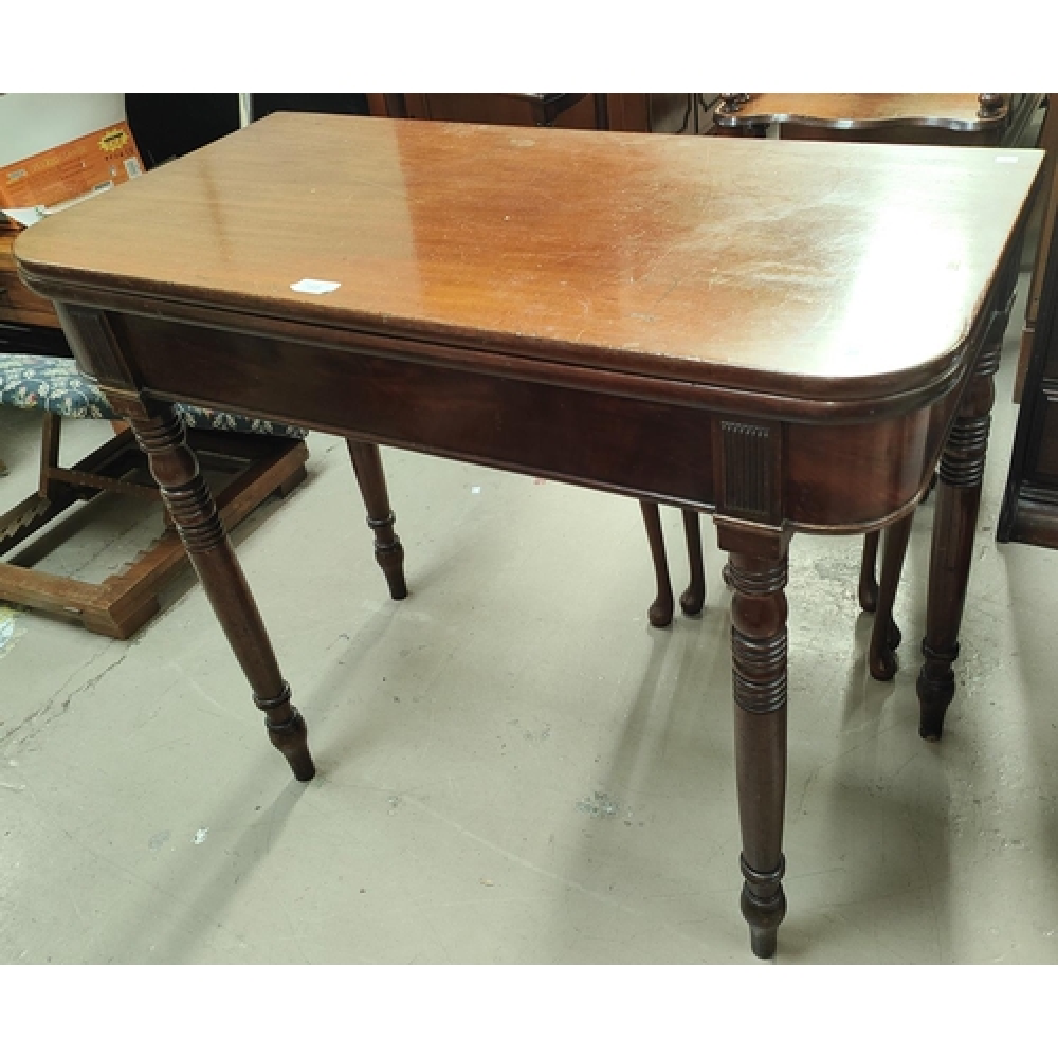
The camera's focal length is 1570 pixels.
> longest dimension the rounded rectangular table top near 566,242
Approx. 0.93 metres
> how long the table apron in real life
Approx. 0.79 metres
> Depth reading at the turned table leg near 758,722?
Approx. 1.49 metres
